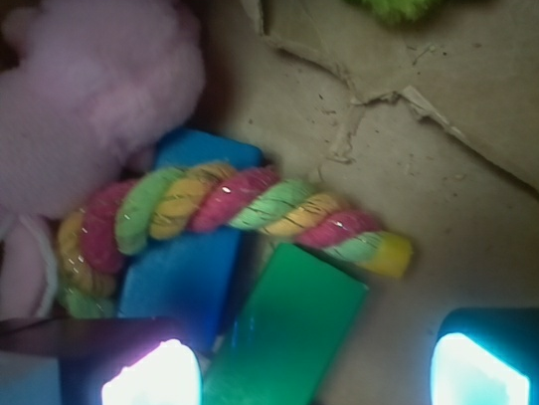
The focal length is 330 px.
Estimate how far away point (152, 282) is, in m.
0.101
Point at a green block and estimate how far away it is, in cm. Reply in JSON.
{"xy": [278, 359], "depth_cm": 9.8}
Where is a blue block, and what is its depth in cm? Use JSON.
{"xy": [189, 270], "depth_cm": 10.1}
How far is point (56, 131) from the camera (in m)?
0.079
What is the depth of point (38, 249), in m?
0.086
